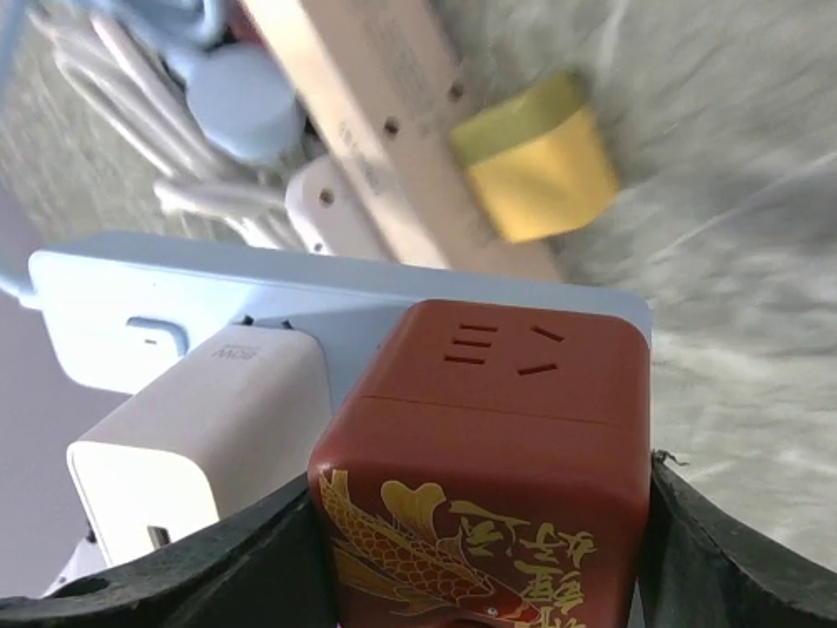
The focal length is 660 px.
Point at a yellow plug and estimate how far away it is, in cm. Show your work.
Position in the image: (530, 154)
Edge pixels: (509, 101), (573, 229)
Span in the image = sqrt((573 - 509)**2 + (229 - 101)**2) = 143 px
Actual span ~ 4.3 cm
Distance = focal length * actual span / span in the image = 660 * 4.3 / 143 = 19.8 cm
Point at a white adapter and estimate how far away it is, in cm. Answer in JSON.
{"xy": [229, 423], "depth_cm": 13.3}
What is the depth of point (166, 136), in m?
0.241
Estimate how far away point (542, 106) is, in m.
0.194
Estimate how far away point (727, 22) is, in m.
0.171
